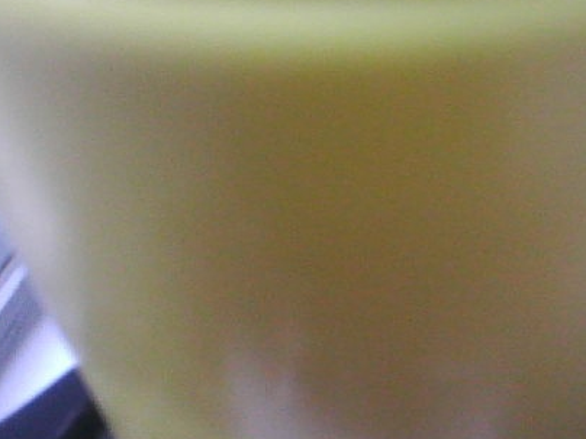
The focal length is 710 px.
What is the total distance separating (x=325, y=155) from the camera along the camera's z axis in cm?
10.1

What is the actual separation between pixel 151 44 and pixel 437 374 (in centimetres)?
6.8

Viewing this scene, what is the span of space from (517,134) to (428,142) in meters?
0.014

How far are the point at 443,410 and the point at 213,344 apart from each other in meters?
0.033

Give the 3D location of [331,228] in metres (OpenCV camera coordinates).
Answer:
(0.005, 0.001, 0.099)

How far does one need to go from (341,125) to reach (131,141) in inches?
1.26

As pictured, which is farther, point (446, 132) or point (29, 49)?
point (29, 49)

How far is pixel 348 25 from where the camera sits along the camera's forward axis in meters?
0.115

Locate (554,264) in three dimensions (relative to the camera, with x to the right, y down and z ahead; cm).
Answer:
(3.9, 0.7, 10.5)

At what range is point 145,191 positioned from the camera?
0.349 ft

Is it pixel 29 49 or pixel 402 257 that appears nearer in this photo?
pixel 402 257

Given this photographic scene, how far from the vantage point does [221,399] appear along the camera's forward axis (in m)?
0.100

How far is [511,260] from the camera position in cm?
10.2

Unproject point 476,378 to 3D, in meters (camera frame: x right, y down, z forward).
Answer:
(0.026, 0.022, 0.100)

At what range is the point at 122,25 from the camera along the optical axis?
0.399ft

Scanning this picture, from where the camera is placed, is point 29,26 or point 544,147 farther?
point 29,26

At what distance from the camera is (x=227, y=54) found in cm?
11.2

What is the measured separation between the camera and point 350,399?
97 mm

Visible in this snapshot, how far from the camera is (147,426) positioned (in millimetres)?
105
